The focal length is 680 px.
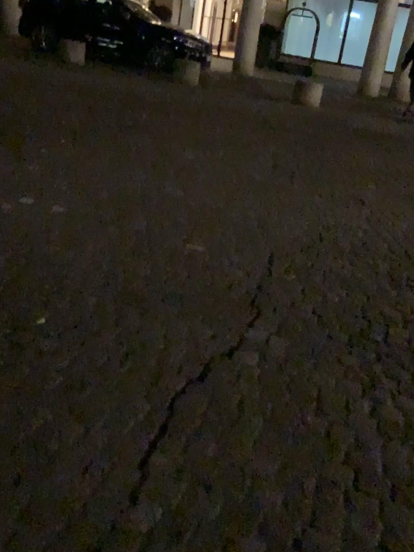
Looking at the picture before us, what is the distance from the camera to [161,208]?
4.20m

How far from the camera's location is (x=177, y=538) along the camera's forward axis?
5.44ft

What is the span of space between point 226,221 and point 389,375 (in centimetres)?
180

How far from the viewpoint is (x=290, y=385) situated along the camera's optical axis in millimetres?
2430

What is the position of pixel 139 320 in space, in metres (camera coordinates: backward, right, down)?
(-2.72, -0.27, 0.18)

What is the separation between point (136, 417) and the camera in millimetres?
2103

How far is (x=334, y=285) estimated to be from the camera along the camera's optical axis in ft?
11.2

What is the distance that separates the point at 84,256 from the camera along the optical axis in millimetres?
3243

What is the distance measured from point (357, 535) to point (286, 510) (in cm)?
19

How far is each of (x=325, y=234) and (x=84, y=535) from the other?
2.93 meters

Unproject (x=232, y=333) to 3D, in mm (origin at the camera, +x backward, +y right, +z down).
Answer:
(-2745, 102, 231)

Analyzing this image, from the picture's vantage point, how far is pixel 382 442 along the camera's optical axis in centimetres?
218

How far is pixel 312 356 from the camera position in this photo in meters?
2.67

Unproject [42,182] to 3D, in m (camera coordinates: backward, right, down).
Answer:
(-4.29, -1.02, -0.58)

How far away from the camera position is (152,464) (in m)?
1.90
